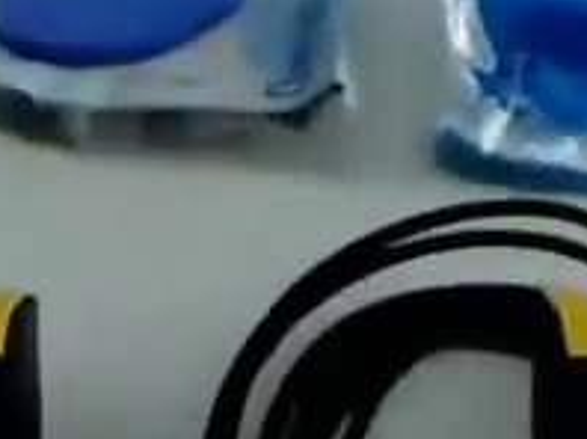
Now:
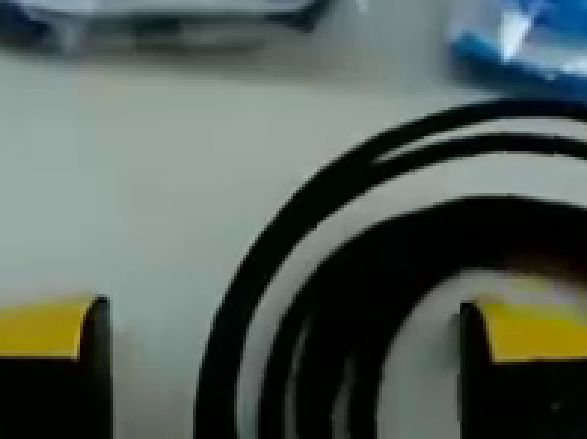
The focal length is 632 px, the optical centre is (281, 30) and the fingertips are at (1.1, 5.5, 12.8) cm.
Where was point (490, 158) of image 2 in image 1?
[469, 250]
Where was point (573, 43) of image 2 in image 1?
[552, 134]
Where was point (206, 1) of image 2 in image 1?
[209, 97]
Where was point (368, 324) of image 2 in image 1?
[353, 400]
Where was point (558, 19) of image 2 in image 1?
[538, 112]
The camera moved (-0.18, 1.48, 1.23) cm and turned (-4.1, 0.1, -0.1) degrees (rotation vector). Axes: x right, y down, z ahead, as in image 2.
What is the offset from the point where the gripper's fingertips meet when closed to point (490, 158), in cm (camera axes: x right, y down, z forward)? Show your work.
Same point in image 1: (469, 250)
Lens distortion: too large to triangulate
Depth by eye ≈ 15.0 cm
Right of the camera ≈ 5.3 cm
Down from the camera ≈ 3.2 cm
Offset = (right, down, depth) - fingertips = (5.3, 3.2, 15.0) - (1.1, 5.5, 12.8) = (4.2, -2.3, 2.2) cm
Is that point where the fingertips would close? no
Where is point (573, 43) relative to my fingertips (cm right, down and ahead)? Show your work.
Same point in image 1: (552, 134)
Lens distortion: too large to triangulate
Depth by eye ≈ 16.3 cm
Right of the camera ≈ 8.2 cm
Down from the camera ≈ 0.4 cm
Offset = (right, down, depth) - fingertips = (8.2, 0.4, 16.3) - (1.1, 5.5, 12.8) = (7.1, -5.1, 3.5) cm
Is that point where the fingertips would close? no
